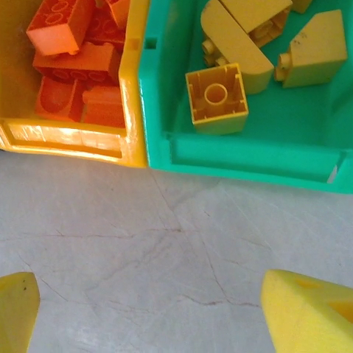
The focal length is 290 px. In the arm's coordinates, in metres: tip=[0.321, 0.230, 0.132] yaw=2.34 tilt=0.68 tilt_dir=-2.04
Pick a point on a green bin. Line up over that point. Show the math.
Green bin: pixel (243, 157)
Where the gripper would land: (190, 255)
Error right in the image ≈ 0.037 m
Error up in the image ≈ 0.057 m
Image right, in the arm's axes = (cos(yaw), sin(yaw)) = (cos(2.34), sin(2.34)) = (-0.696, 0.718)
Image up, in the arm's axes = (-sin(yaw), cos(yaw)) = (-0.718, -0.696)
Move = error right × image right + error up × image up = 0.037 × (-0.696, 0.718) + 0.057 × (-0.718, -0.696) = (-0.067, -0.013) m
Target = tip + move = (0.321, 0.230) + (-0.067, -0.013) = (0.254, 0.217) m
Distance to move = √((-0.067)² + (-0.013)²) = 0.068 m
Already lined up (within 0.02 m)? 0.068 ≥ 0.02, so no
